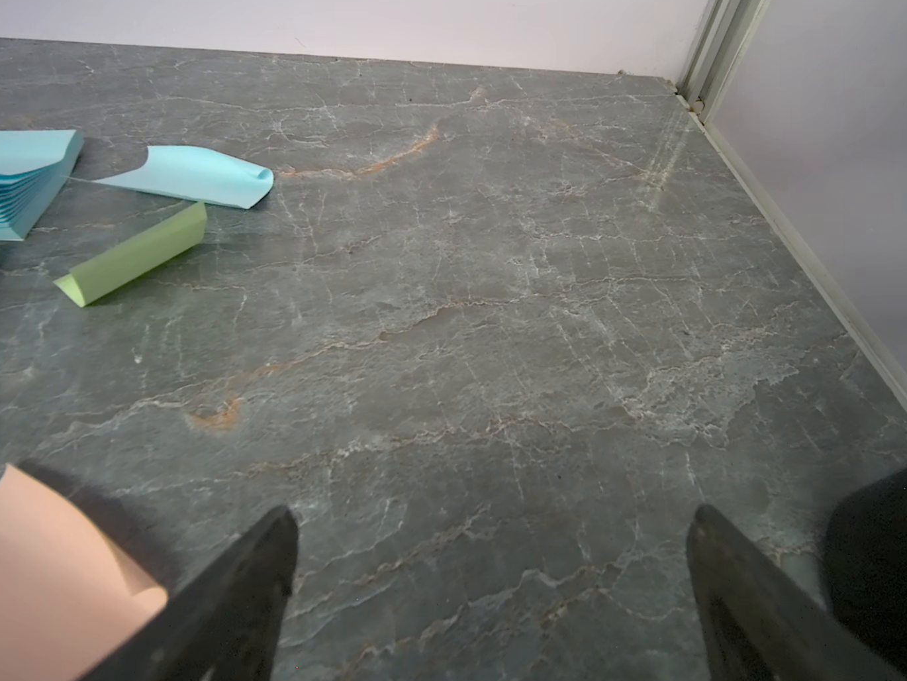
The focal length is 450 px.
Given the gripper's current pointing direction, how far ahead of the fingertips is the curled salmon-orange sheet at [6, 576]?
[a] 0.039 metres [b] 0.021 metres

[b]

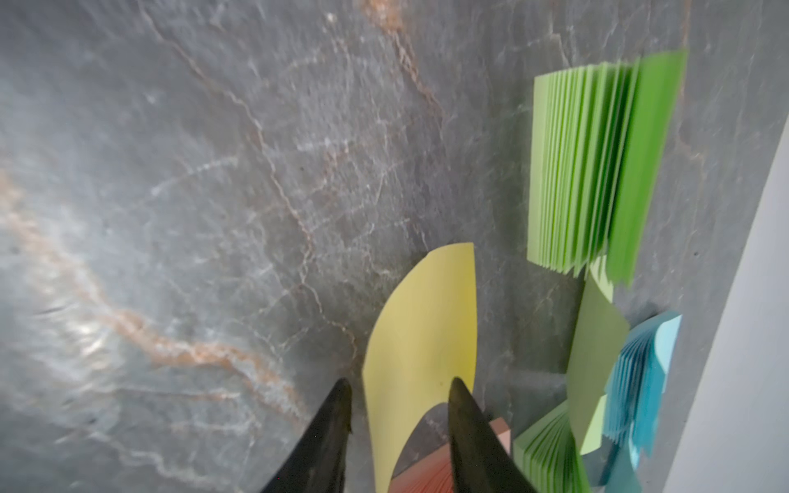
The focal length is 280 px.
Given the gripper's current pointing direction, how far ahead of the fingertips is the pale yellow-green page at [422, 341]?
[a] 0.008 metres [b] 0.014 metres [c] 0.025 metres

[c]

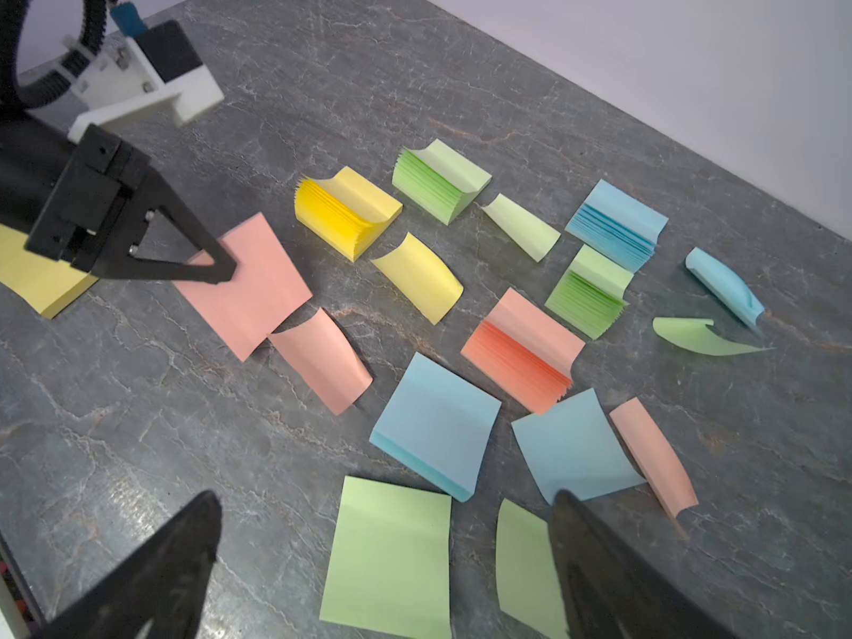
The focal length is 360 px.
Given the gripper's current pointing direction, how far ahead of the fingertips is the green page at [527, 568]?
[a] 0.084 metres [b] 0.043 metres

[a]

